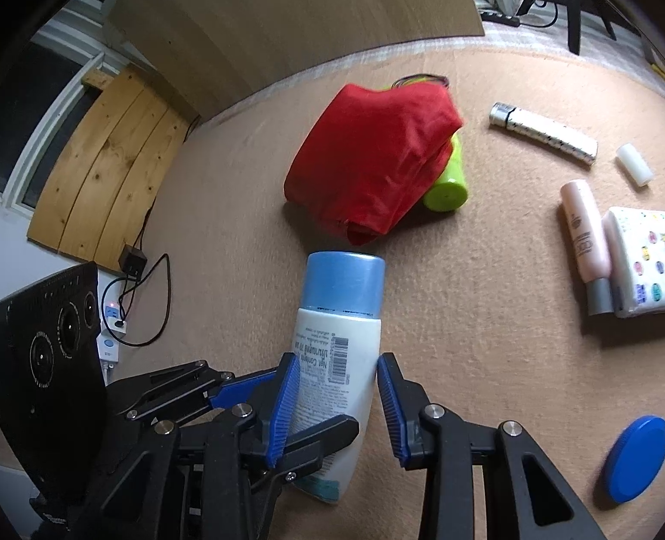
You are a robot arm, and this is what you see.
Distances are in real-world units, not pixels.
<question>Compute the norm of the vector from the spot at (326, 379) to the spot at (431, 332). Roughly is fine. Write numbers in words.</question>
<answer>sixty-one millimetres</answer>
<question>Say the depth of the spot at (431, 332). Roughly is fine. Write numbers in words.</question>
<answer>one hundred thirty-one millimetres</answer>
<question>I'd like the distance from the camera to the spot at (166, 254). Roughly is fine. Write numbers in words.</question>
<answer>three hundred thirty-three millimetres</answer>
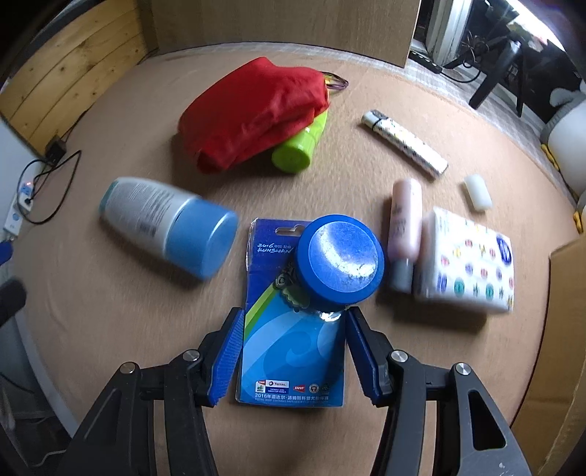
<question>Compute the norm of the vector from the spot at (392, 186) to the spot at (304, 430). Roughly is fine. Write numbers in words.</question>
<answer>one hundred seventy-one millimetres</answer>
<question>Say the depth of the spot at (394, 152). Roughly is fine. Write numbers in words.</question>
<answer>one hundred fifty-eight millimetres</answer>
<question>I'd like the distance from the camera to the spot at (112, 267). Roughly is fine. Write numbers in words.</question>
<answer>one hundred forty-two millimetres</answer>
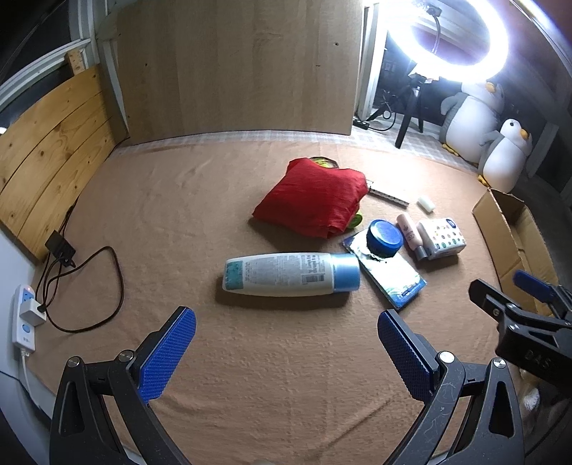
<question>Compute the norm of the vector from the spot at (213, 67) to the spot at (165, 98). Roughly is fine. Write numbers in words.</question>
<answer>one hundred thirty-four millimetres</answer>
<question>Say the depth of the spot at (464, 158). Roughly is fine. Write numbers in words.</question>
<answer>four hundred thirty-two millimetres</answer>
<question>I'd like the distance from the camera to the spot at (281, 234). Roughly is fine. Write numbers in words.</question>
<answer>two hundred seventy-seven millimetres</answer>
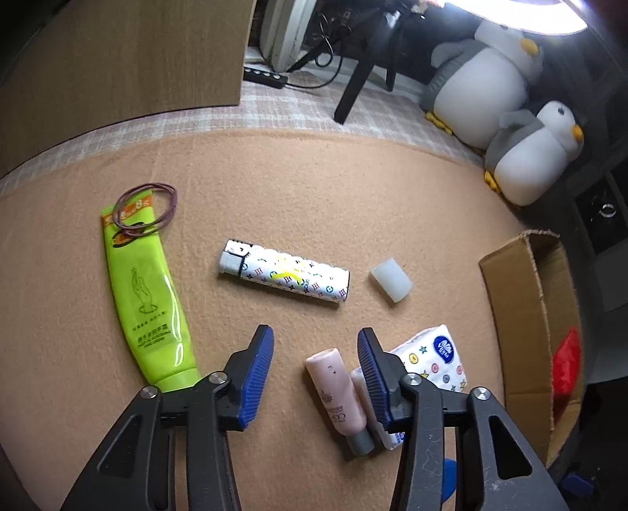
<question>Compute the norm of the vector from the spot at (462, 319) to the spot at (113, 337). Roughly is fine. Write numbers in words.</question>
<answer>two hundred sixty-nine millimetres</answer>
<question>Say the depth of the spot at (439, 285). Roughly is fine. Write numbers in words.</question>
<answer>one hundred eighty-nine millimetres</answer>
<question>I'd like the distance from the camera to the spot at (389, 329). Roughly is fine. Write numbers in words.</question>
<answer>one hundred sixty-two millimetres</answer>
